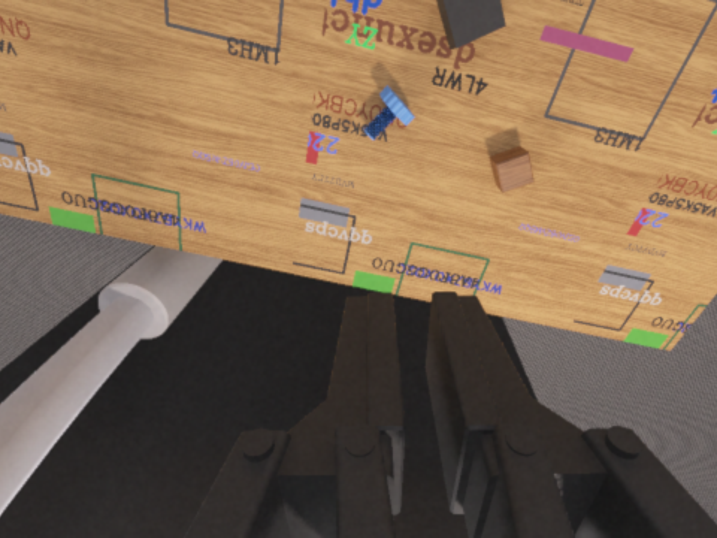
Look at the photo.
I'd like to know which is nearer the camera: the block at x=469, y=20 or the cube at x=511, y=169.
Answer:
The block
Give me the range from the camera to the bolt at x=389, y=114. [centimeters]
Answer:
35.7 cm
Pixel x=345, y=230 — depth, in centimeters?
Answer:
44.6 cm
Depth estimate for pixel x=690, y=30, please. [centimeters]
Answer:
32.6 cm
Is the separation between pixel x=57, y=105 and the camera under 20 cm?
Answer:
No
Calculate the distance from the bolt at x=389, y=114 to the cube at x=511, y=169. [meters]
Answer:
0.130 m
